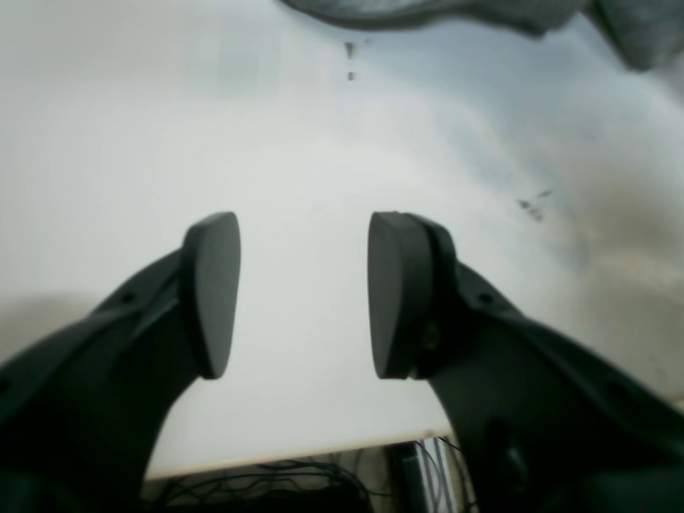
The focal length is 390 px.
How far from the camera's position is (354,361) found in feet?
0.576

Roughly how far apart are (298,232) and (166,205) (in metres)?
0.067

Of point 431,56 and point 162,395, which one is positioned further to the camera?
point 431,56

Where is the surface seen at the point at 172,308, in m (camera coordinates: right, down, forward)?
(-0.036, 0.011, 0.079)

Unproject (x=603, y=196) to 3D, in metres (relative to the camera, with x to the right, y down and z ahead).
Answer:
(0.135, -0.031, 0.210)

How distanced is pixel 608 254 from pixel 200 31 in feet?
0.809

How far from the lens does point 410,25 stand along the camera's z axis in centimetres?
22.6

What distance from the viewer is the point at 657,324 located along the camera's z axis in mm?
198

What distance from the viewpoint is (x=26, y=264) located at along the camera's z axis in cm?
17.3

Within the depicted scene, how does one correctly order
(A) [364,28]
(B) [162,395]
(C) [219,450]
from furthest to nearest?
(A) [364,28] → (C) [219,450] → (B) [162,395]

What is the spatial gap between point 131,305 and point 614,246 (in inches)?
8.74

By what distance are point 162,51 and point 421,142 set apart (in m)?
0.150

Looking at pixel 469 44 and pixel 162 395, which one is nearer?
pixel 162 395

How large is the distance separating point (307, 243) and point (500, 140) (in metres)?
0.117

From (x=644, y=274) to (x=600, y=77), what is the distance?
112mm

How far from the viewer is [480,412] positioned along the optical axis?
0.258ft

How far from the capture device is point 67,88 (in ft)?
0.647

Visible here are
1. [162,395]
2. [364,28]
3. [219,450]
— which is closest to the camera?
[162,395]

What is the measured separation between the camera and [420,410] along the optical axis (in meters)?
0.175

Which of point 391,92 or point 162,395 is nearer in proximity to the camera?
point 162,395

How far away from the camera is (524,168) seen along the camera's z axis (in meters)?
0.210

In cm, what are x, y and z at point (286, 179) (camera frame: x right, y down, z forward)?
(-2.8, -3.9, 19.5)

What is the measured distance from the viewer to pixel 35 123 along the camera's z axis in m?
0.191
